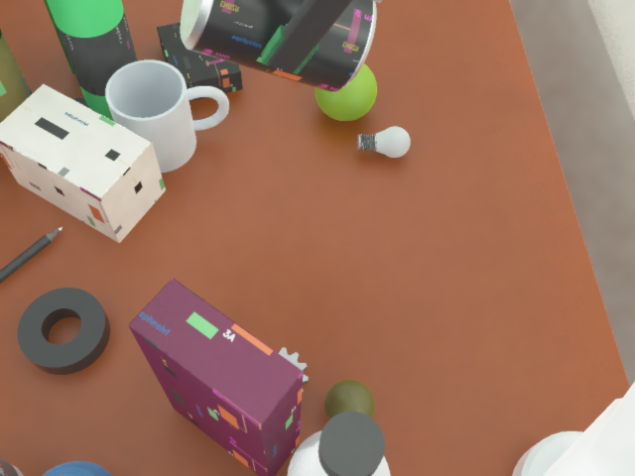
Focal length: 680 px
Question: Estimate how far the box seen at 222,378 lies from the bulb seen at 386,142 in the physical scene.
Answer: 34.8 cm

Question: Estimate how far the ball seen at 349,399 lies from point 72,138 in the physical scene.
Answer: 31.9 cm

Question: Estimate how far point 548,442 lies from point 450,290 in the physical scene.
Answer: 15.5 cm

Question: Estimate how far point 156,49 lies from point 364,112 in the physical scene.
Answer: 24.4 cm

